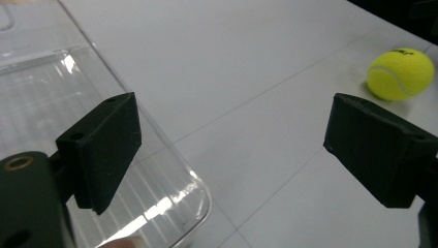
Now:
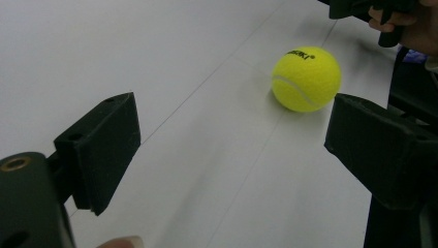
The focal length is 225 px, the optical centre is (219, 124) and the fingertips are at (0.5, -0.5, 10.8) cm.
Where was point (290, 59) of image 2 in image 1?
[390, 54]
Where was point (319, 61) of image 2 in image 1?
[417, 57]
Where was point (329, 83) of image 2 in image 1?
[422, 74]
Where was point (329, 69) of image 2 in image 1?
[424, 64]
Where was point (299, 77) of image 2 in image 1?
[397, 67]
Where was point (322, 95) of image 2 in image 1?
[415, 83]
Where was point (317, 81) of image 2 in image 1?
[413, 70]
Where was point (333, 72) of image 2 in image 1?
[427, 67]
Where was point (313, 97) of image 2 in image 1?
[407, 84]
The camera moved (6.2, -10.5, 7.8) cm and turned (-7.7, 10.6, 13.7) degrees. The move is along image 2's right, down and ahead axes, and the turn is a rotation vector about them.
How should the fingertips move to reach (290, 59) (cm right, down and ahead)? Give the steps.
Match in image 1: (390, 54)
Lens distortion: small
With the camera's turn undone = (390, 54) rotated by (7.7, -10.6, -13.7) degrees = (317, -4)
Disparity in y = -4 - 59 = -63 px
Pixels from centre = -4 - 124 = -128 px
Depth = (focal length * move down - pixels from centre * move ahead) / disparity = (225 * (-10.5) - (-128) * 7.8) / (-63) = (-2362.5 - (-998.4)) / (-63) = -1364.1 / (-63) = 21.7 cm
Right of the camera = (x - centre x) * depth / focal length = (290 - 219) * 21.7 / 225 = 6.8 cm
Down from the camera = (y - centre y) * depth / focal length = (59 - 124) * 21.7 / 225 = -6.3 cm
From the fingertips = (right, down, depth) - fingertips = (6.8, -6.3, 21.7) - (0.5, -0.5, 10.8) = (6.3, -5.8, 10.9) cm
Between the fingers? no
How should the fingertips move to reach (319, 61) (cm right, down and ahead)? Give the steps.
Match in image 1: (417, 57)
Lens distortion: small
With the camera's turn undone = (417, 57) rotated by (7.7, -10.6, -13.7) degrees = (340, -5)
Disparity in y = -5 - 61 = -66 px
Pixels from centre = -5 - 124 = -129 px
Depth = (focal length * move down - pixels from centre * move ahead) / disparity = (225 * (-10.5) - (-129) * 7.8) / (-66) = (-2362.5 - (-1006.2)) / (-66) = -1356.3 / (-66) = 20.6 cm
Right of the camera = (x - centre x) * depth / focal length = (319 - 219) * 20.6 / 225 = 9.2 cm
Down from the camera = (y - centre y) * depth / focal length = (61 - 124) * 20.6 / 225 = -5.8 cm
From the fingertips = (right, down, depth) - fingertips = (9.2, -5.8, 20.6) - (0.5, -0.5, 10.8) = (8.7, -5.3, 9.8) cm
Between the fingers? no
